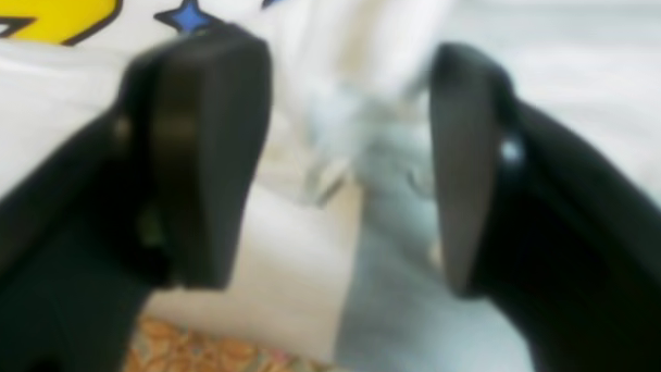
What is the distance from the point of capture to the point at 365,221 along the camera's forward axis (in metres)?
0.179

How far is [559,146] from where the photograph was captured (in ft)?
0.272

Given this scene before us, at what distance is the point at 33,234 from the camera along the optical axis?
7.0 centimetres

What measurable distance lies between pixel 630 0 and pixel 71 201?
6.10 inches

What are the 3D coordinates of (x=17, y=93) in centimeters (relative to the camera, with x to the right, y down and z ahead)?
(-11.9, -3.6, 22.4)

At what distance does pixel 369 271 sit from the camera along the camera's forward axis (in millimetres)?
180

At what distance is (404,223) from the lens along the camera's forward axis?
176 mm

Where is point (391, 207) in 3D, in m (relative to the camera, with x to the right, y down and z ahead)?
(0.018, 0.006, 0.176)

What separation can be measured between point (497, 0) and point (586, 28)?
0.026 m

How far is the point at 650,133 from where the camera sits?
162 millimetres

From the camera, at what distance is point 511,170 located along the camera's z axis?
82 millimetres

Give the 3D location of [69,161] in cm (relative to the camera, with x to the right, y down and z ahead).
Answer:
(-3.6, -0.4, 8.2)

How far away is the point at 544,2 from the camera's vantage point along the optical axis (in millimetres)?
162

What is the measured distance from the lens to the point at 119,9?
8.38 inches
